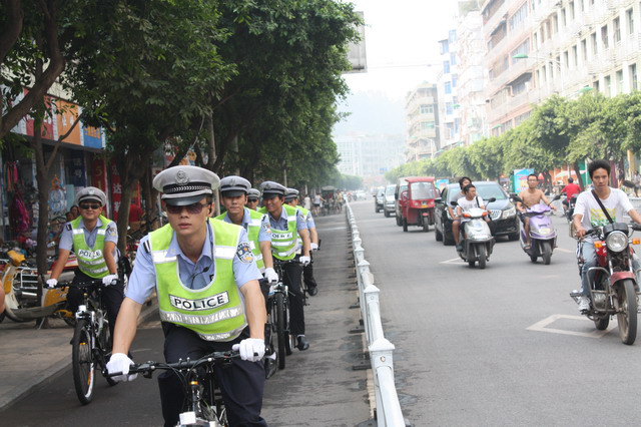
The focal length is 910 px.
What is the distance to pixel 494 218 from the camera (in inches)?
953

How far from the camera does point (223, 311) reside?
4.21 metres

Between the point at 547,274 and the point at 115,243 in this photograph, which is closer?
the point at 115,243

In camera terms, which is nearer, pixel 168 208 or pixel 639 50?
pixel 168 208

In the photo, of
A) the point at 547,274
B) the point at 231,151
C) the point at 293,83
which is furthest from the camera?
the point at 231,151

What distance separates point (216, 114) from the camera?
25625 millimetres

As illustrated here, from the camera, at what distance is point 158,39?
1249 centimetres

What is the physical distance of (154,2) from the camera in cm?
1186

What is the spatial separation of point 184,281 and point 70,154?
70.8 feet

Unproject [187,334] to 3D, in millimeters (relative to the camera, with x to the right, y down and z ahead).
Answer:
(-629, 572, 4305)

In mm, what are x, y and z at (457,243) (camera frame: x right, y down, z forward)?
(2767, 598, 18375)

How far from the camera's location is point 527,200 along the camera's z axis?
17.5 m

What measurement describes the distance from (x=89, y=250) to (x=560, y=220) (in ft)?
91.6

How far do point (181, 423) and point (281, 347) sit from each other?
5404 mm

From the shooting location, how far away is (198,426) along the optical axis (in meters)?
3.55

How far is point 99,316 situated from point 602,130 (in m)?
38.4

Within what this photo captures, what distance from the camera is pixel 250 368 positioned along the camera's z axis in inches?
161

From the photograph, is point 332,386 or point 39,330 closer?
point 332,386

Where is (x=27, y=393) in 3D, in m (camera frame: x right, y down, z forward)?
(-2.73, 1.68, 8.47)

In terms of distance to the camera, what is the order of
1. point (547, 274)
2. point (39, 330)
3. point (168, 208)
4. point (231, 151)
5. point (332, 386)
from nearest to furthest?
point (168, 208) → point (332, 386) → point (39, 330) → point (547, 274) → point (231, 151)

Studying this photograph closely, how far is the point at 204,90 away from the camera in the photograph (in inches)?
636

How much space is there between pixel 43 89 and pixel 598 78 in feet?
162

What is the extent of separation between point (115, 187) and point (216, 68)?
43.1 feet
